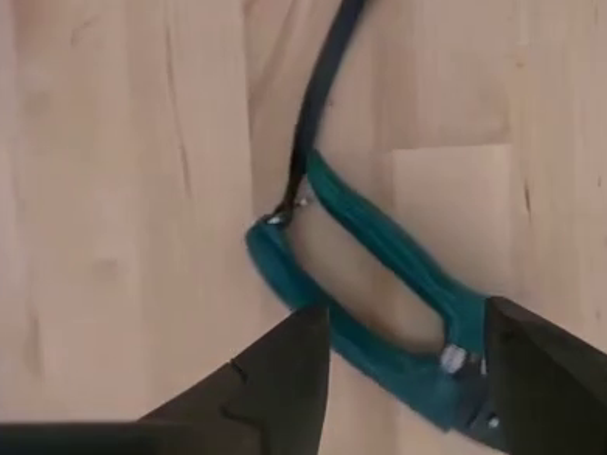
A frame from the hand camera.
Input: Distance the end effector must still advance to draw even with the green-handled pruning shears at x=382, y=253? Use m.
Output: 0.063 m
